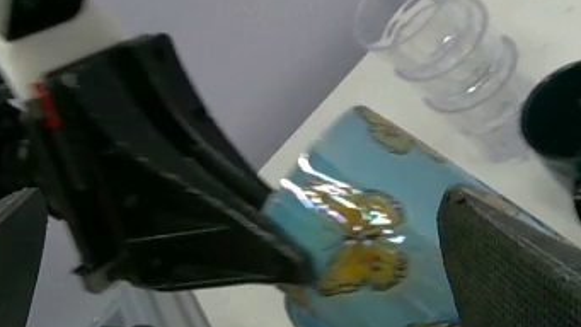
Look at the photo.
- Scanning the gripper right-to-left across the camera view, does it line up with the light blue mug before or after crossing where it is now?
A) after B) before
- B
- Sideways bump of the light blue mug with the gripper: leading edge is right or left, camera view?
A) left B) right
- B
